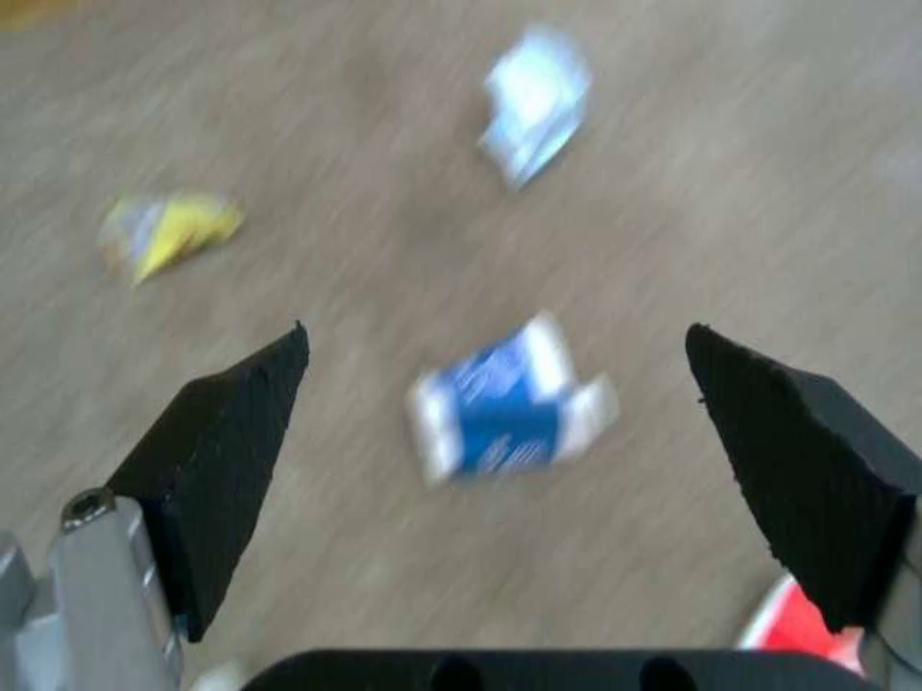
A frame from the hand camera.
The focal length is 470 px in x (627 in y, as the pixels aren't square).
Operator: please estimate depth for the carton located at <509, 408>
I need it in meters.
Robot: 0.319 meters
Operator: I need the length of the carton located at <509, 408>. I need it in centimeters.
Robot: 12.9 centimeters
